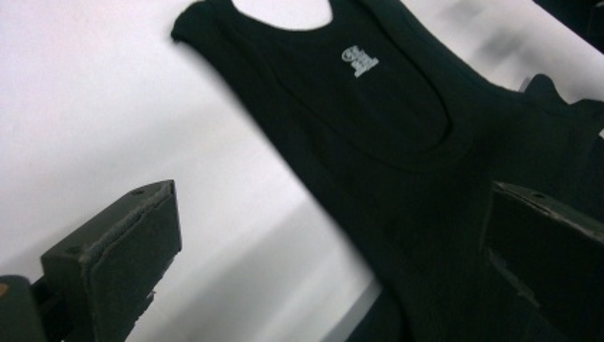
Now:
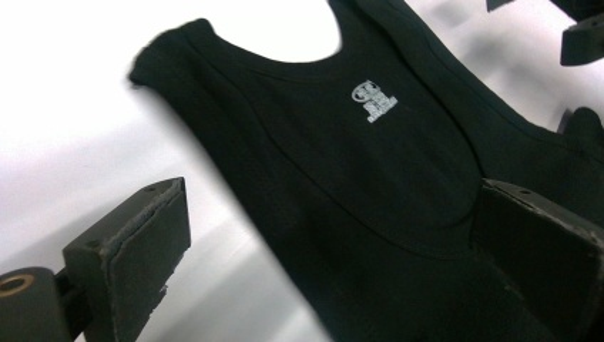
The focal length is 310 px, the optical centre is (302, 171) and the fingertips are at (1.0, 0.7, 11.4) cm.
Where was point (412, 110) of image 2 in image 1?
[390, 68]
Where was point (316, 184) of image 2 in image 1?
[316, 115]
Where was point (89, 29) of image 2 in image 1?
out of view
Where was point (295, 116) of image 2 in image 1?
[298, 68]
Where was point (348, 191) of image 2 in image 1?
[340, 122]
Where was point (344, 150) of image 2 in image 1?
[336, 94]
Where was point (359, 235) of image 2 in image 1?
[349, 151]
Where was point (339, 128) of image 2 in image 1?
[332, 79]
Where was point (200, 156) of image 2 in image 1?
[230, 95]
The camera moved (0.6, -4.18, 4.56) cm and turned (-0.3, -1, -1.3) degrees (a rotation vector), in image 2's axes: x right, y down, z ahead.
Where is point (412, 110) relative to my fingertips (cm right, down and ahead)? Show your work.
In image 1: (390, 68)
Lens distortion: small
Corrected for the turn = (390, 68) rotated by (0.3, 1, 1.3) degrees = (398, 68)
Shift in y = 68 − 110 = -42 px
Pixels from centre = 68 − 171 = -103 px
Depth = (focal length × move down − pixels from centre × move ahead) ÷ shift = (310 × (-4.18) − (-103) × 4.56) ÷ (-42) = (-1295.8 − (-469.68)) ÷ (-42) = -826.12 ÷ (-42) = 19.7 cm
Right of the camera = (x − centre x) × depth ÷ focal length = (412 − 302) × 19.7 ÷ 310 = 7.0 cm
Down from the camera = (y − centre y) × depth ÷ focal length = (110 − 171) × 19.7 ÷ 310 = -3.9 cm
From the fingertips = (right, down, depth) − fingertips = (7.0, -3.9, 19.7) − (1.0, 0.7, 11.4) = (6.0, -4.6, 8.3) cm
If I closed now, would that point be between the fingertips? no
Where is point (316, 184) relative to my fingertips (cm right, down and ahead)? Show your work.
In image 1: (316, 115)
Lens distortion: small
Corrected for the turn = (316, 115) rotated by (0.3, 1, 1.3) degrees = (323, 114)
Shift in y = 114 − 184 = -70 px
Pixels from centre = 114 − 171 = -57 px
Depth = (focal length × move down − pixels from centre × move ahead) ÷ shift = (310 × (-4.18) − (-57) × 4.56) ÷ (-70) = (-1295.8 − (-259.92)) ÷ (-70) = -1035.88 ÷ (-70) = 14.8 cm
Right of the camera = (x − centre x) × depth ÷ focal length = (316 − 302) × 14.8 ÷ 310 = 0.7 cm
Down from the camera = (y − centre y) × depth ÷ focal length = (184 − 171) × 14.8 ÷ 310 = 0.6 cm
From the fingertips = (right, down, depth) − fingertips = (0.7, 0.6, 14.8) − (1.0, 0.7, 11.4) = (-0.3, -0.1, 3.4) cm
If I closed now, would that point be between the fingertips? no
